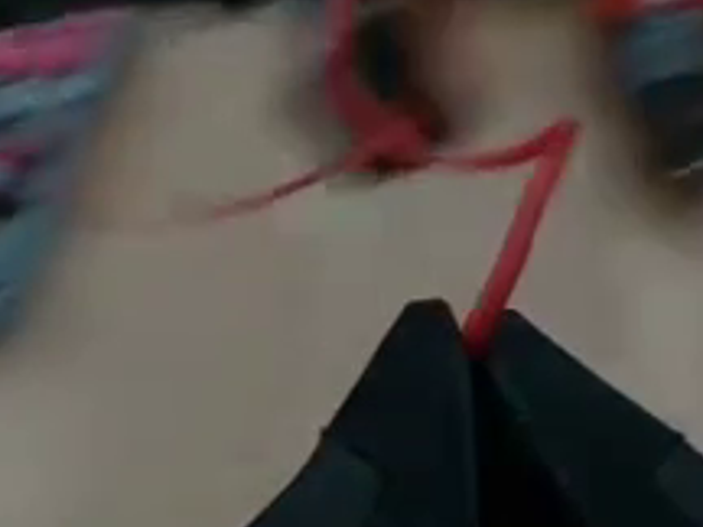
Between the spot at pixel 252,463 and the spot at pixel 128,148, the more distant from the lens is the spot at pixel 128,148.
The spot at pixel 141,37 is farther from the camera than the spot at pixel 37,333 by 13.9 cm.
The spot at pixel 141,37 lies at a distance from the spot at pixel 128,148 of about 9.3 cm.
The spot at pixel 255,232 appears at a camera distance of 48.0 cm.
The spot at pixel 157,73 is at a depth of 56.4 cm.
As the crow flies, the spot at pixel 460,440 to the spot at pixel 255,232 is 40.8 cm.
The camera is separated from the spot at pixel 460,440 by 7.6 cm.
